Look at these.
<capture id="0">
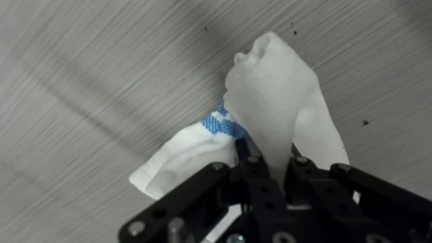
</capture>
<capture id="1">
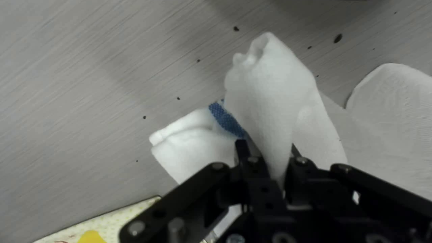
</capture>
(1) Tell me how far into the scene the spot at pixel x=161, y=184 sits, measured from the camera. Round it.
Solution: 43 cm
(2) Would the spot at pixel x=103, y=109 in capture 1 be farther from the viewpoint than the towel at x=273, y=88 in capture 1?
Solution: yes
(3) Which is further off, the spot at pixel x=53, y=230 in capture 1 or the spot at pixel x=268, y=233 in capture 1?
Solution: the spot at pixel x=53, y=230 in capture 1
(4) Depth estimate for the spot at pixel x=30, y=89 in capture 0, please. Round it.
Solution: 16 cm
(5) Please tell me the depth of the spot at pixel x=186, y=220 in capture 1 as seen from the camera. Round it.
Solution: 9 cm
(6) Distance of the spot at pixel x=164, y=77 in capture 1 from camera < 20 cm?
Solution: no
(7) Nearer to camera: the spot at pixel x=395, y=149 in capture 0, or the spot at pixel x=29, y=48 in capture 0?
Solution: the spot at pixel x=29, y=48 in capture 0
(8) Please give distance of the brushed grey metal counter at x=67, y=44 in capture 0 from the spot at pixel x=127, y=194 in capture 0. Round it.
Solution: 14 cm
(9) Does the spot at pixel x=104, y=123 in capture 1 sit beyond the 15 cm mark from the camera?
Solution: yes
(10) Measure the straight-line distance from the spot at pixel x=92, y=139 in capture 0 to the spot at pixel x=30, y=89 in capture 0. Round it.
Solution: 5 cm
